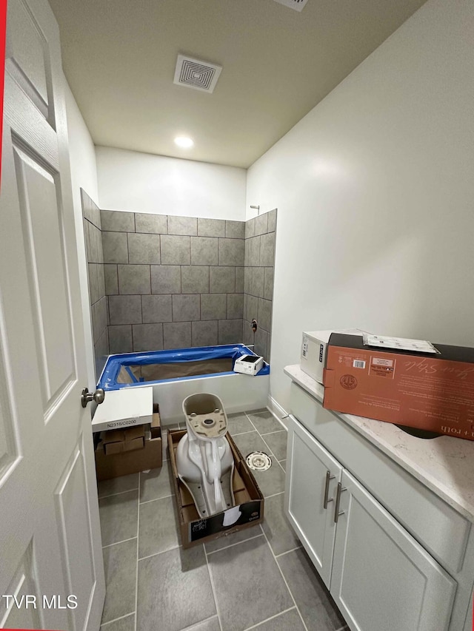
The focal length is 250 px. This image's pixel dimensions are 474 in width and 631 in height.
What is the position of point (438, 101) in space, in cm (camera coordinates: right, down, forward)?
(82, -87, 103)

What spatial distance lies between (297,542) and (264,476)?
1.44 ft

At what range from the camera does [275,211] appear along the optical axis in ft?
7.72

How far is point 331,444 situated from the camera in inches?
39.1

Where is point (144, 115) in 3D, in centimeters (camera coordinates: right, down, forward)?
(-71, -154, 195)

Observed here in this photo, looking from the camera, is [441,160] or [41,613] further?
[441,160]

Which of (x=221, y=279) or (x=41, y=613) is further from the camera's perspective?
(x=221, y=279)

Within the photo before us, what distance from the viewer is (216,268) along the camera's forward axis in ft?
9.98

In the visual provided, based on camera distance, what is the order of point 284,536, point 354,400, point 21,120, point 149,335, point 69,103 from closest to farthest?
point 21,120 < point 354,400 < point 284,536 < point 69,103 < point 149,335

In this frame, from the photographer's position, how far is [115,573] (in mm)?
1204

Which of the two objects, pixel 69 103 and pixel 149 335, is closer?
pixel 69 103

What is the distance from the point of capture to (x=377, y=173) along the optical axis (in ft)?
4.31

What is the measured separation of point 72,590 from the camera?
0.76 meters

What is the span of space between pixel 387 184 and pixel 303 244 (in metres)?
0.74

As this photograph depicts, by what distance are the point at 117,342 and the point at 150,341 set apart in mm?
350

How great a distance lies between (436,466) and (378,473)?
17 centimetres

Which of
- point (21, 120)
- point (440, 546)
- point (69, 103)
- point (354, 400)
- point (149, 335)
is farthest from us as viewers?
point (149, 335)

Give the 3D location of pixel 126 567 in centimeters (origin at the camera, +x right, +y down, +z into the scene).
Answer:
(-54, 123, 123)

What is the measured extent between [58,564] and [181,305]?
246cm

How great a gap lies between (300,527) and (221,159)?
3125 mm

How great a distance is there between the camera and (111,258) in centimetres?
268

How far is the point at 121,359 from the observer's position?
2.67 metres

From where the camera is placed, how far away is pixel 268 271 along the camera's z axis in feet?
8.20
